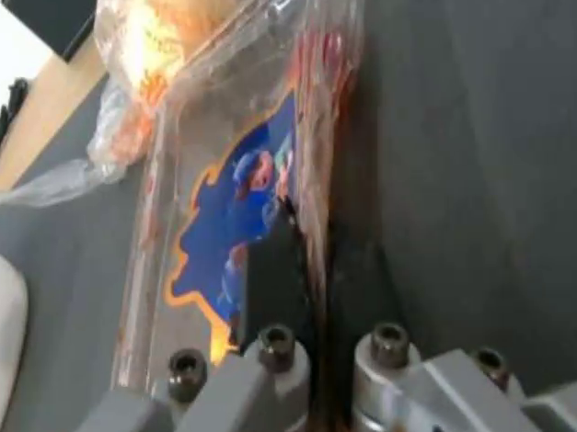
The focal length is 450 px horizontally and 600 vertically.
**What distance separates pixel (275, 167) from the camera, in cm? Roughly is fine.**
Close to 16 cm.

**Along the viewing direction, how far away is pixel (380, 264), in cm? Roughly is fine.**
12 cm or so.

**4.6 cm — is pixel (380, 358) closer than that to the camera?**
no

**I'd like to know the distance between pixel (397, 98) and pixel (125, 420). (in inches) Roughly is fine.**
Straight line: 5 in.

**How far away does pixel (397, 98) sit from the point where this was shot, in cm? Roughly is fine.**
15 cm.

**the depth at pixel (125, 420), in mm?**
Maybe 73 mm.

